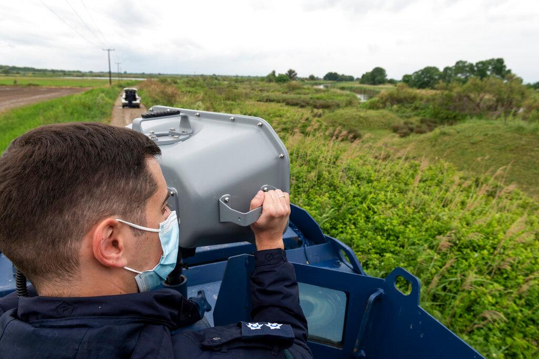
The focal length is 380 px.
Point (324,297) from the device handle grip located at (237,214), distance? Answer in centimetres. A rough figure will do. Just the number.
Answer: 41
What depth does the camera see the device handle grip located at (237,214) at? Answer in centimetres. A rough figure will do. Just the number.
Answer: 84
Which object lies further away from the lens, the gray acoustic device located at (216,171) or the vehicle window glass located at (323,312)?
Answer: vehicle window glass
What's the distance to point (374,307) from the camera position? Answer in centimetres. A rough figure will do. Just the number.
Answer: 98
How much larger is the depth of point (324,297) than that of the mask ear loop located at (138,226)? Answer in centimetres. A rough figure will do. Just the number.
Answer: 44
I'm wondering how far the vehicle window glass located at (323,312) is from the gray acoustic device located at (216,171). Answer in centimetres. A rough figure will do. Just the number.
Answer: 52
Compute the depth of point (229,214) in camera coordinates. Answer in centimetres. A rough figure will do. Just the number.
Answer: 86
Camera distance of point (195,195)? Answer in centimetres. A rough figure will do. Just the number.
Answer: 84
